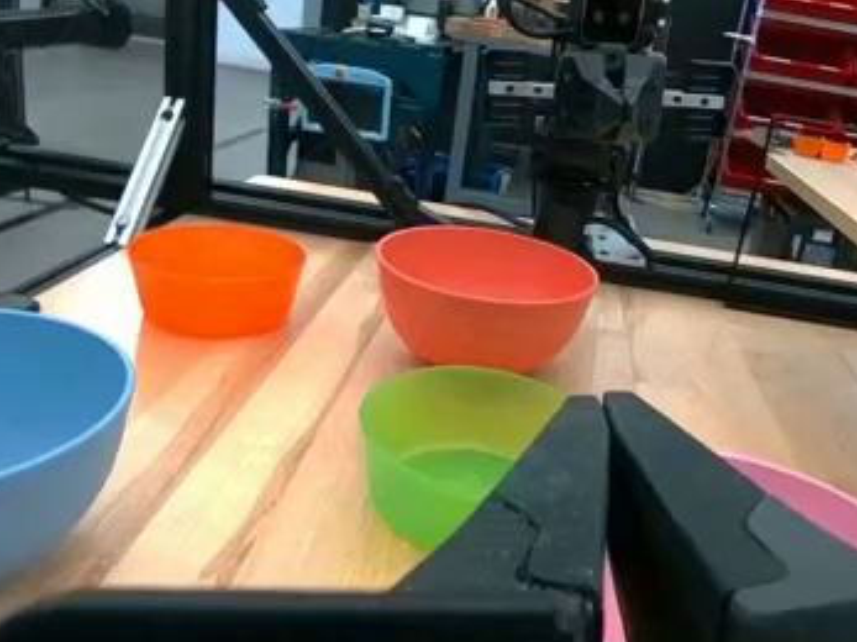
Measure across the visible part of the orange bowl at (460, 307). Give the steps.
Physical size ≈ 12.5 cm
Opposite edges: (381, 287), (585, 309)
Size in the image = √((585 - 381)² + (309 - 287)²) = 205 px
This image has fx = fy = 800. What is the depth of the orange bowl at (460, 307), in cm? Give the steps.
Depth = focal length × physical size / size in the image = 800 × 12.5 / 205 = 48.8 cm
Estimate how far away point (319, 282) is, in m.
0.631
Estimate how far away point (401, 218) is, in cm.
74.0
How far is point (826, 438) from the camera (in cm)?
51.4
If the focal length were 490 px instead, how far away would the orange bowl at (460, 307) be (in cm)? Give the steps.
Depth = focal length × physical size / size in the image = 490 × 12.5 / 205 = 29.9 cm
